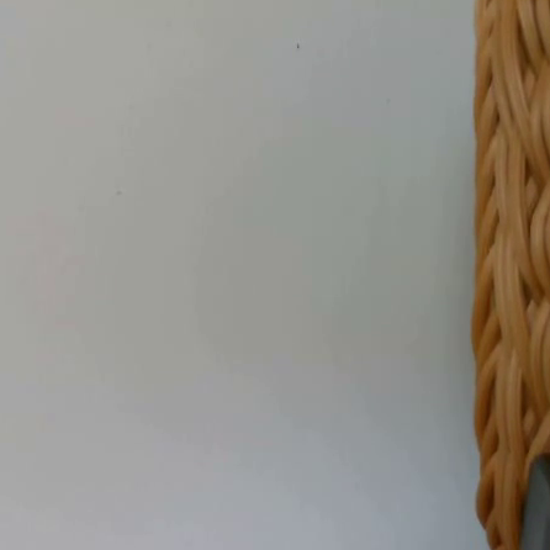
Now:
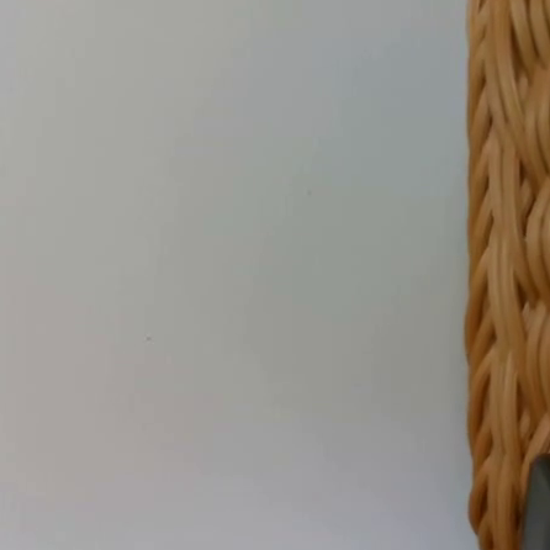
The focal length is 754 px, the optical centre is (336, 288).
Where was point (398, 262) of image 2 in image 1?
[388, 131]
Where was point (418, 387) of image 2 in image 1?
[401, 265]
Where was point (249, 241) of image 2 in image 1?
[228, 94]
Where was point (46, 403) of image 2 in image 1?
[2, 254]
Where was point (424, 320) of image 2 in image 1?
[412, 194]
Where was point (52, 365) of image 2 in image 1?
[8, 213]
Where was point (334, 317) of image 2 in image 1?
[317, 186]
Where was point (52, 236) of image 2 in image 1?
[8, 69]
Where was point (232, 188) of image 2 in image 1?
[211, 33]
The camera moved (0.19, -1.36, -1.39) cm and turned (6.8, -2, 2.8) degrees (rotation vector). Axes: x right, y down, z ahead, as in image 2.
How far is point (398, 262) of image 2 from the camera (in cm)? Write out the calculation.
Same point in image 1: (388, 131)
Lens distortion: small
Without the rotation = (388, 131) rotated by (-6.8, 2, -2.8) degrees = (408, 219)
Shift in y = 219 - 262 = -43 px
Pixels from centre = 219 - 288 = -69 px
Depth = (focal length * move down - pixels from centre * move ahead) / shift = (754 * (-1.36) - (-69) * (-1.39)) / (-43) = (-1025.44 - 95.91) / (-43) = -1121.35 / (-43) = 26.1 cm
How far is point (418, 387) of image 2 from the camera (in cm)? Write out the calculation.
Same point in image 1: (401, 265)
Lens distortion: small
Without the rotation = (401, 265) rotated by (-6.8, 2, -2.8) degrees = (429, 351)
Shift in y = 351 - 387 = -36 px
Pixels from centre = 351 - 288 = 63 px
Depth = (focal length * move down - pixels from centre * move ahead) / shift = (754 * (-1.36) - 63 * (-1.39)) / (-36) = (-1025.44 - (-87.57)) / (-36) = -937.87 / (-36) = 26.1 cm
